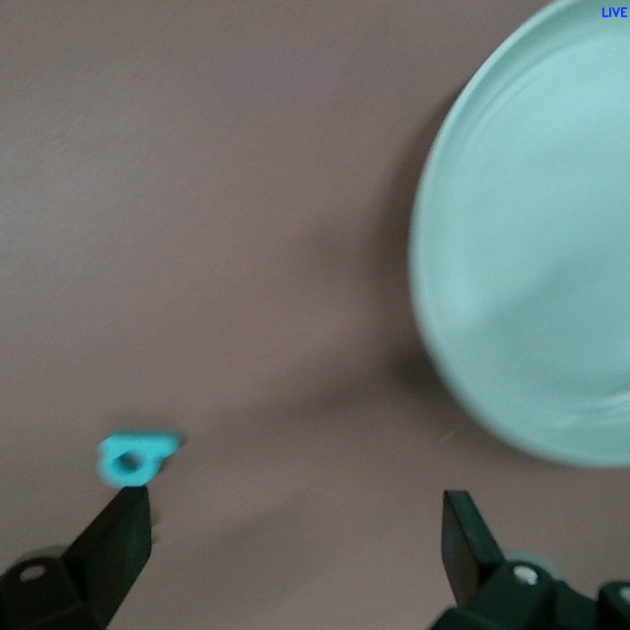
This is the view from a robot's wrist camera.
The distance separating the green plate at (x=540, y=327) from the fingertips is 0.136 m.
